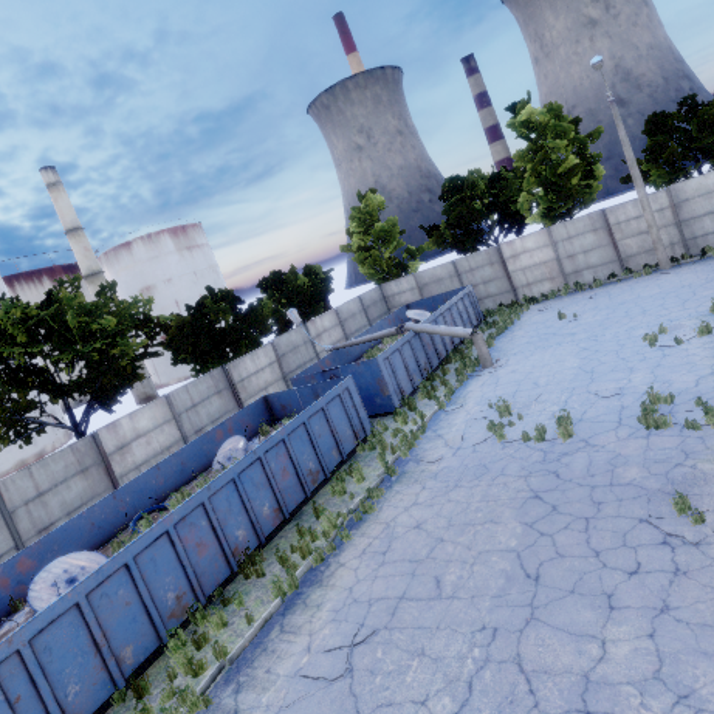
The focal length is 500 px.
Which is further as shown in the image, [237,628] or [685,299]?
[685,299]

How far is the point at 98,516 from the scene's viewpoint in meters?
13.9

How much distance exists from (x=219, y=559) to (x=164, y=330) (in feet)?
51.6

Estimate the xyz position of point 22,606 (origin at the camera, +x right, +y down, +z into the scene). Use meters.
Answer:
(-7.78, 5.71, 12.15)

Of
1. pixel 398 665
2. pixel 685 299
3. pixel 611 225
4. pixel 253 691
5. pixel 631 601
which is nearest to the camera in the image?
pixel 631 601

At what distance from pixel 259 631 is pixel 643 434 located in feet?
29.6

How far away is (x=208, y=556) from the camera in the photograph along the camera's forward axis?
11543mm

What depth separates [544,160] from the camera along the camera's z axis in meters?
27.2

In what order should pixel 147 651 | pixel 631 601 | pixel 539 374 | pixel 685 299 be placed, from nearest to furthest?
1. pixel 631 601
2. pixel 147 651
3. pixel 539 374
4. pixel 685 299

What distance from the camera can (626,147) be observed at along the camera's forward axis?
2279 cm

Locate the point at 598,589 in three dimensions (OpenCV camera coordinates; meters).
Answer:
(3.63, 3.43, 7.86)

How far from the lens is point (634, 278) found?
969 inches

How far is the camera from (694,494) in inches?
351

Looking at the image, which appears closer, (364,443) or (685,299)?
(364,443)

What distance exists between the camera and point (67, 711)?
893 cm

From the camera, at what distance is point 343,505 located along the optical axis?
13.6 m

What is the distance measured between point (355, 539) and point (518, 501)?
373 centimetres

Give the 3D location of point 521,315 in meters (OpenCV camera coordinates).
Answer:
(8.76, -2.35, 26.39)

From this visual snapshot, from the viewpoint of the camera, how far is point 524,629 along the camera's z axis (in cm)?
771

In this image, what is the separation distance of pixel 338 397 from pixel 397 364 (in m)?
3.98

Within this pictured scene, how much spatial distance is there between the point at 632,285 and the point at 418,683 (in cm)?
2173

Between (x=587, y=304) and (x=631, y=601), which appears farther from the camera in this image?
(x=587, y=304)

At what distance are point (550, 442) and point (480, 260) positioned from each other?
1886cm
